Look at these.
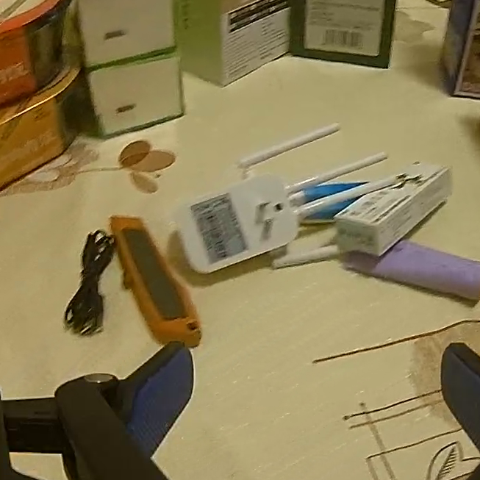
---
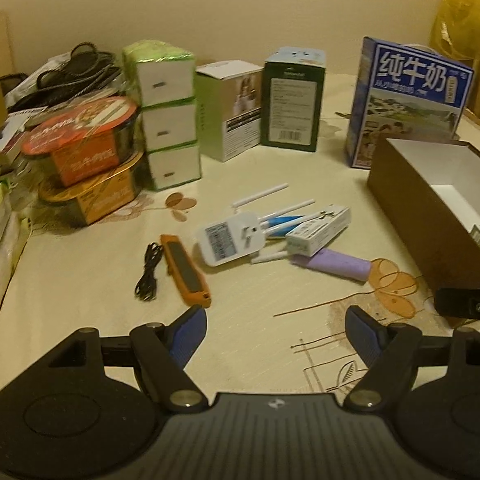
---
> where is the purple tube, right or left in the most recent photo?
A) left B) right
B
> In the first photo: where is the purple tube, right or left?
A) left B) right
B
